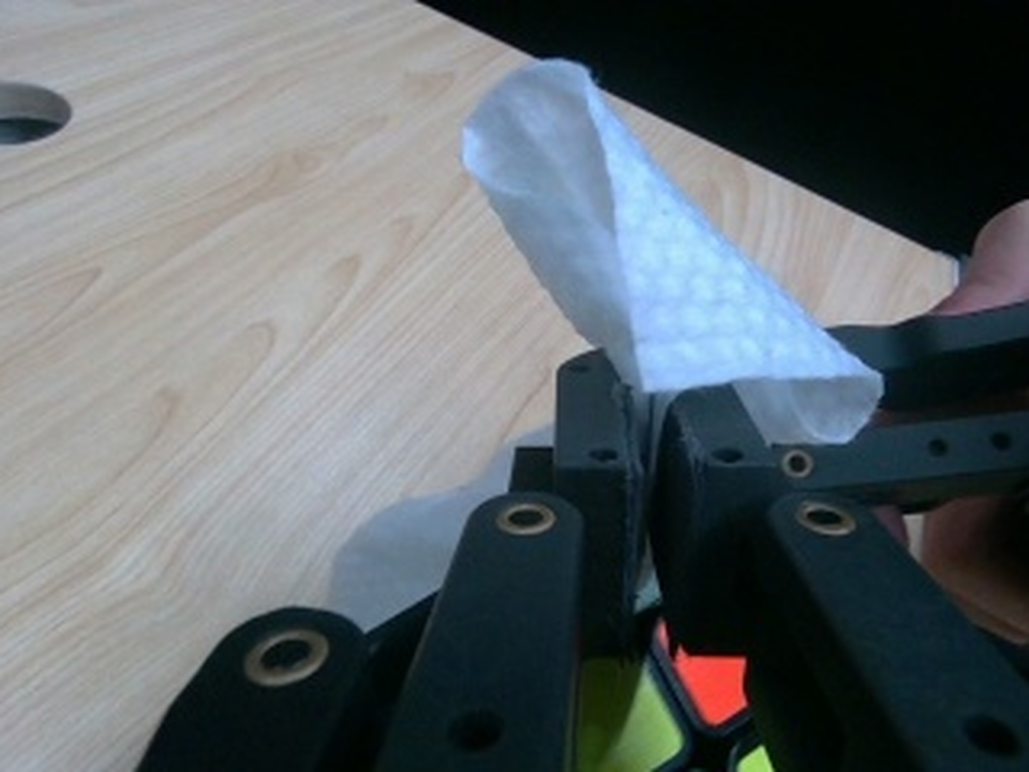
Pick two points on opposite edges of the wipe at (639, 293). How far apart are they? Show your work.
Physical span ≈ 2.5 cm
Edges: (589, 342), (710, 226)
Span in the image = √((710 - 589)² + (342 - 226)²) = 168 px
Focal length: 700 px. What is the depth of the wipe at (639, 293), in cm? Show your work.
Distance from the camera = focal length · physical span / span in the image = 700 · 2.5 / 168 = 10.4 cm
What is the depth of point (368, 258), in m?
0.289
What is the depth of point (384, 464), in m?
0.229
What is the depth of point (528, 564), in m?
0.065
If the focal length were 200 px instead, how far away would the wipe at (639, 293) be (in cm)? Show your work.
Distance from the camera = focal length · physical span / span in the image = 200 · 2.5 / 168 = 3.0 cm
